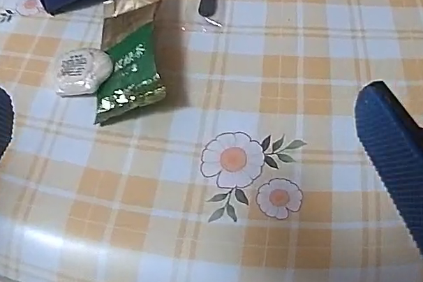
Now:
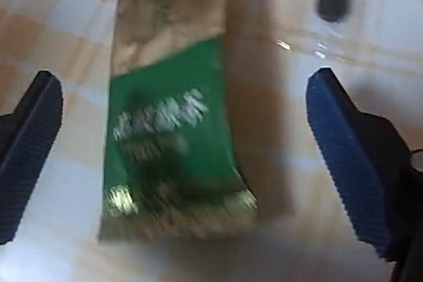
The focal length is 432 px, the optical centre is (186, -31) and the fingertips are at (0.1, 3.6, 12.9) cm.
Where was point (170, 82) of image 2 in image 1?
[129, 47]
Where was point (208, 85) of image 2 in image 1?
[145, 42]
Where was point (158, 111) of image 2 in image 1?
[125, 58]
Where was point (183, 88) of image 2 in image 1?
[135, 46]
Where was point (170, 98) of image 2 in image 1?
[129, 52]
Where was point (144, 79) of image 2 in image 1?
[118, 49]
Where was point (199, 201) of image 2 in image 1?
[143, 92]
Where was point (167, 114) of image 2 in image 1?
[128, 57]
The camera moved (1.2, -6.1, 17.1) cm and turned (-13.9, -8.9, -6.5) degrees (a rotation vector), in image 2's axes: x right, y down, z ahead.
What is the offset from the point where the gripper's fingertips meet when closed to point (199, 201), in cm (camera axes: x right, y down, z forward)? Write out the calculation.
In image 1: (143, 92)
Lens distortion: too large to triangulate
Estimated depth ≈ 11.0 cm
Right of the camera ≈ 0.4 cm
Down from the camera ≈ 6.6 cm
Offset = (right, down, depth) - fingertips = (0.4, 6.6, 11.0) - (0.1, 3.6, 12.9) = (0.3, 3.0, -1.9) cm
Between the fingers? no
